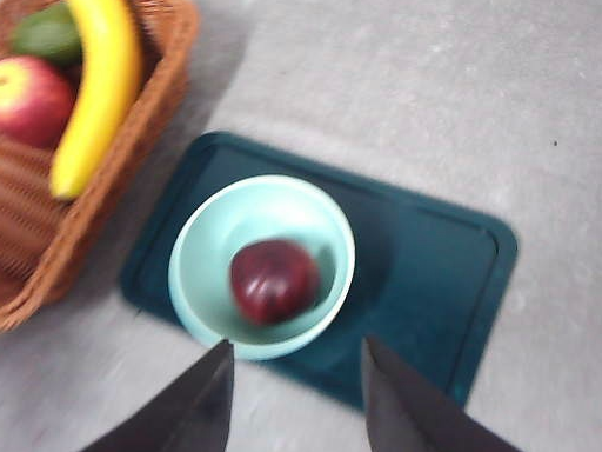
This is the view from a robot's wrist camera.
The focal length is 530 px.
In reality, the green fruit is 59 mm wide.
